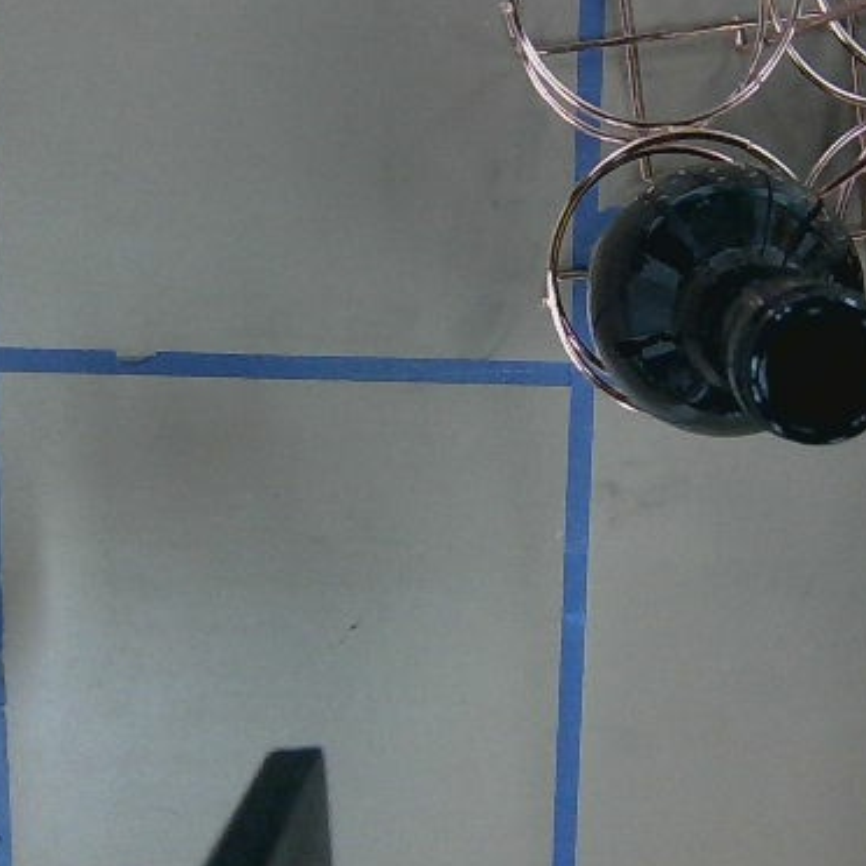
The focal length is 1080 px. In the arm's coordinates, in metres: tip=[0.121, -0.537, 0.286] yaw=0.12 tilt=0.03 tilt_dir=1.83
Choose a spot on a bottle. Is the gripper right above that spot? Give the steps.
Bottle: at (736, 322)
Spot straight below the gripper: (602, 463)
Gap right in the image ≈ 0.021 m
Gap up in the image ≈ 0.064 m
Image right, in the arm's axes = (cos(yaw), sin(yaw)) = (cos(0.12), sin(0.12)) = (0.993, 0.120)
Image up, in the arm's axes = (-sin(yaw), cos(yaw)) = (-0.120, 0.993)
Move = gap right × image right + gap up × image up = 0.021 × (0.993, 0.120) + 0.064 × (-0.120, 0.993) = (0.013, 0.066) m
Goal = tip + move = (0.121, -0.537) + (0.013, 0.066) = (0.134, -0.471) m
Length of the move = √(0.013² + 0.066²) = 0.067 m
Lined up (within 0.02 m)? 0.067 ≥ 0.02, so no
